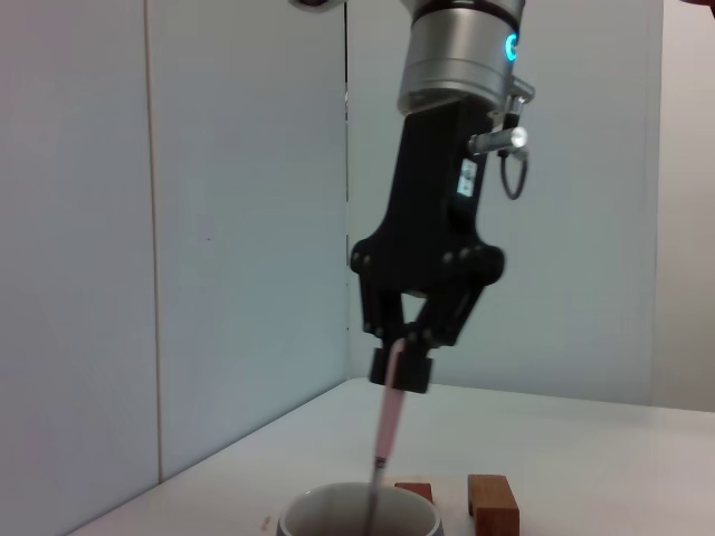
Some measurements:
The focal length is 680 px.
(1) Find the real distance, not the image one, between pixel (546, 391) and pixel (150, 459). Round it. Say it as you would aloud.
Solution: Fifty-three centimetres.
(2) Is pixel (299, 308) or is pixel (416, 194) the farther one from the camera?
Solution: Pixel (299, 308).
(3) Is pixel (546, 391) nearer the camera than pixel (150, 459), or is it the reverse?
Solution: Pixel (150, 459).
